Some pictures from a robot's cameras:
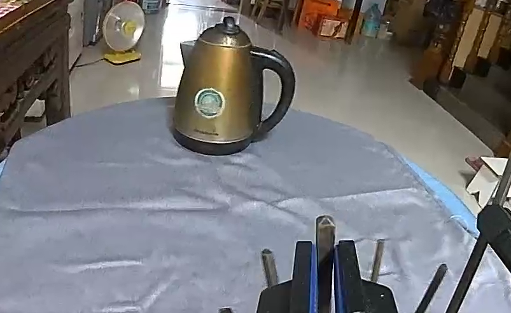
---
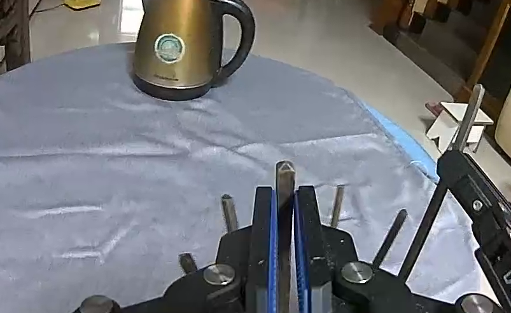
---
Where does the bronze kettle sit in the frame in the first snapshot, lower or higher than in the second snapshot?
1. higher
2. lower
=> 2
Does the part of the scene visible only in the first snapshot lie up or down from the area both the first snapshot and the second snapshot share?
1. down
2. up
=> 2
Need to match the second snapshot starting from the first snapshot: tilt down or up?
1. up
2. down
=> 2
